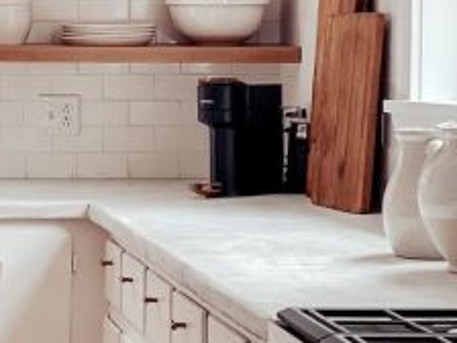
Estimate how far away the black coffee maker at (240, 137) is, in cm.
437.5
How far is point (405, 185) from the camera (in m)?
3.096
